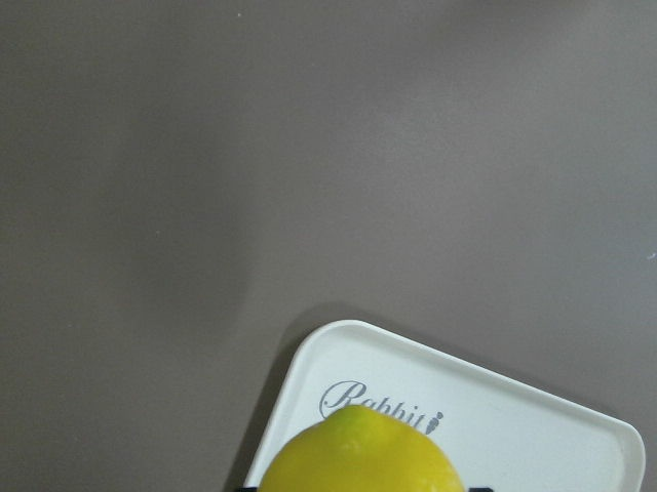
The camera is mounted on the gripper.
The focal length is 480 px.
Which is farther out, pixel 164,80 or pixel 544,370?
Pixel 544,370 lies farther out.
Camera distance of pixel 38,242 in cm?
I'd estimate 24.0 cm.
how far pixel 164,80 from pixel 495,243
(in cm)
Looks like 24.7 cm.
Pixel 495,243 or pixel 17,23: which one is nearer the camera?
Pixel 17,23 is closer to the camera.
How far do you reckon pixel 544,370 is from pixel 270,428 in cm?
~22.0 cm
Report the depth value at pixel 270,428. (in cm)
Pixel 270,428 sits about 28.4 cm away.
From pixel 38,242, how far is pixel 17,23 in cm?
Somewhere around 11.0 cm.
